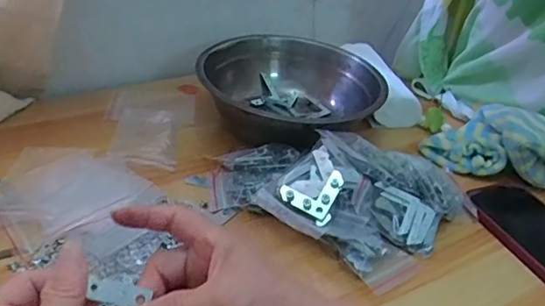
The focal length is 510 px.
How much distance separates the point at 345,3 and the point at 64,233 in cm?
59.3

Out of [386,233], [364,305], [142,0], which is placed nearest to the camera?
[364,305]

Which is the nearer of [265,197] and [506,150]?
[265,197]

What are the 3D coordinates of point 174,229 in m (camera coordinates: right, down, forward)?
(-0.061, 0.048, 0.317)

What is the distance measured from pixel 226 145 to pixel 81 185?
163 mm

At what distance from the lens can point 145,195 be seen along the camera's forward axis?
44.2cm

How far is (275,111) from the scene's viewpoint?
639 millimetres

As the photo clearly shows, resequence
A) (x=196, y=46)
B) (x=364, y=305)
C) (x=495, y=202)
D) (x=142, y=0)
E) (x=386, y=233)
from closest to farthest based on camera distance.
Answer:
(x=364, y=305), (x=386, y=233), (x=495, y=202), (x=142, y=0), (x=196, y=46)

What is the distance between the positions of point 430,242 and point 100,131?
354mm

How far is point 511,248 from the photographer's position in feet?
1.543

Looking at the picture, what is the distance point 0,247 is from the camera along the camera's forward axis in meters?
0.397

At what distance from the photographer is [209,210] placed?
460 mm

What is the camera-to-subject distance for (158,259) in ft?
1.053

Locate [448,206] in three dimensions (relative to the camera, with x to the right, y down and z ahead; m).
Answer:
(0.160, 0.049, 0.464)

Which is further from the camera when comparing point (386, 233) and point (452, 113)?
point (452, 113)

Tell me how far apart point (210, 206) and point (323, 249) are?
109mm

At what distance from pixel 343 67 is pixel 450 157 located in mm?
180

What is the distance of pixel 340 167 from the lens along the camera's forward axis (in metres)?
0.462

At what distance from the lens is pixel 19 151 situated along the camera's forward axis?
0.501 metres

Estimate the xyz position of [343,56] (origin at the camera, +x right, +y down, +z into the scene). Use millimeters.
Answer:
(92, -125, 657)

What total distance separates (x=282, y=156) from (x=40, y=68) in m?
0.294

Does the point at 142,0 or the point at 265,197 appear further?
the point at 142,0

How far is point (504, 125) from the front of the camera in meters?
0.563
